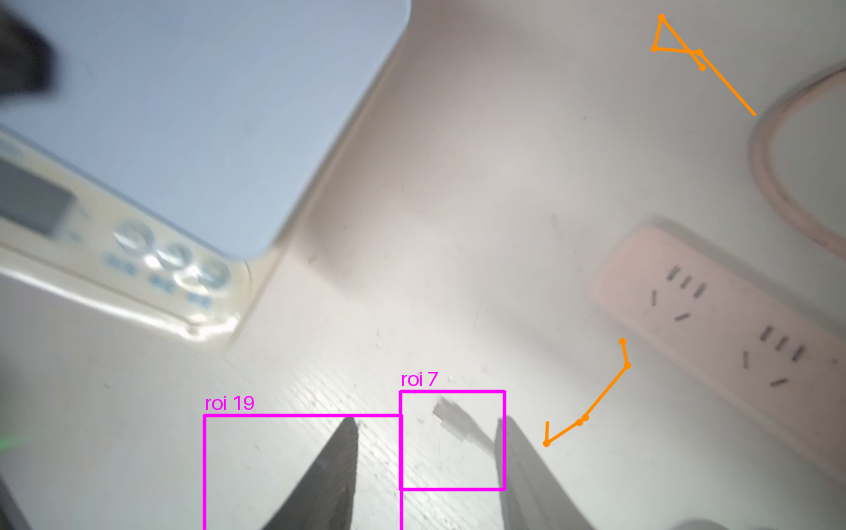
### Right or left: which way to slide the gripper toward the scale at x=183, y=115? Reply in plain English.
With the gripper as reference, the scale at x=183, y=115 sits to the left.

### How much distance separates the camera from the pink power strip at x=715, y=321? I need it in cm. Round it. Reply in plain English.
From the viewpoint of this photo, the pink power strip at x=715, y=321 is 14 centimeters away.

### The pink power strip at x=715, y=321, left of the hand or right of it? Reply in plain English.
The lateral correction needed for the pink power strip at x=715, y=321 is to the right.

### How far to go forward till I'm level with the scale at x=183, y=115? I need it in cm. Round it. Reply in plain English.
Along the tool axis, the scale at x=183, y=115 sits beyond the tool tip by 6 centimeters.

